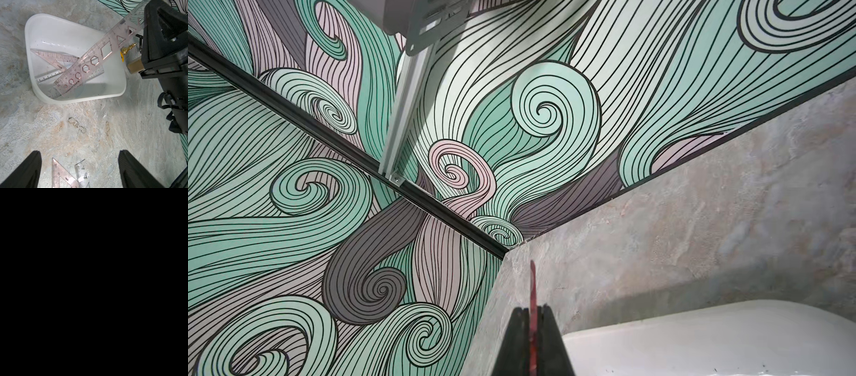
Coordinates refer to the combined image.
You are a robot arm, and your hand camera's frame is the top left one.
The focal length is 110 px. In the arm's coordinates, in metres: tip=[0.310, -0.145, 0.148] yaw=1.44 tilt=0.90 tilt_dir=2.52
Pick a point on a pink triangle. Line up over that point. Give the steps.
Pink triangle: at (60, 174)
Where the gripper would land: (44, 141)
Gap right in the image ~ 0.039 m
Gap up in the image ~ -0.059 m
Image right, in the arm's axes = (cos(yaw), sin(yaw)) = (cos(1.44), sin(1.44)) = (0.130, 0.991)
Image up, in the arm's axes = (-sin(yaw), cos(yaw)) = (-0.991, 0.130)
Move = gap right * image right + gap up * image up = 0.039 * (0.130, 0.991) + (-0.059) * (-0.991, 0.130) = (0.064, 0.031) m
Goal = tip + move = (0.310, -0.145) + (0.064, 0.031) = (0.374, -0.114) m
Distance to move = sqrt(0.064**2 + 0.031**2) = 0.071 m
Lined up before moving (within 0.02 m)? 0.071 >= 0.02, so no
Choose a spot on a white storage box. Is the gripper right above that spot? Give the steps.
White storage box: at (28, 47)
Where the gripper would land: (44, 141)
Gap right in the image ~ -0.053 m
Gap up in the image ~ 0.137 m
Image right, in the arm's axes = (cos(yaw), sin(yaw)) = (cos(1.44), sin(1.44)) = (0.130, 0.991)
Image up, in the arm's axes = (-sin(yaw), cos(yaw)) = (-0.991, 0.130)
Move = gap right * image right + gap up * image up = -0.053 * (0.130, 0.991) + 0.137 * (-0.991, 0.130) = (-0.143, -0.035) m
Goal = tip + move = (0.310, -0.145) + (-0.143, -0.035) = (0.167, -0.180) m
Distance to move = sqrt((-0.143)**2 + (-0.035)**2) = 0.147 m
Lined up (within 0.02 m)? 0.147 >= 0.02, so no
